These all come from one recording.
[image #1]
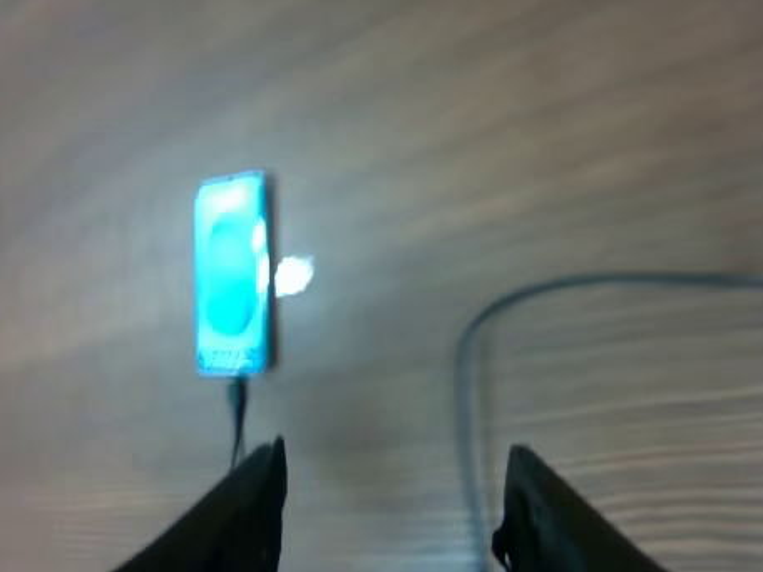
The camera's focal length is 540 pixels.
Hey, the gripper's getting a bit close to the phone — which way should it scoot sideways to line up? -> Left
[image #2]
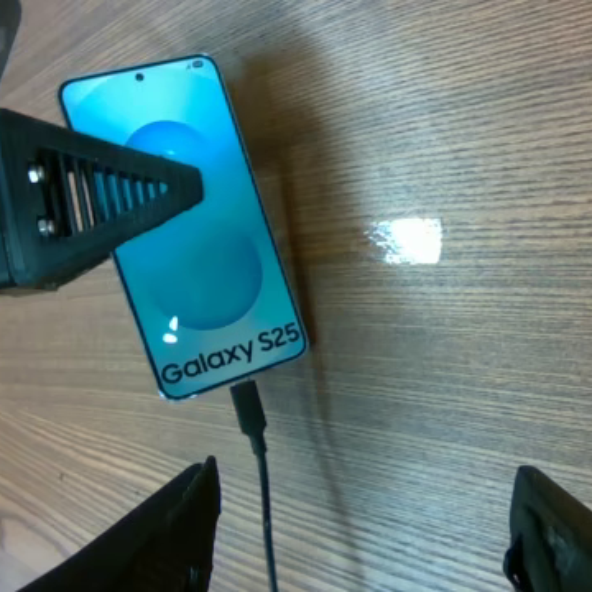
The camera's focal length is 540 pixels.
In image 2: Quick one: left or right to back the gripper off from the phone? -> Right
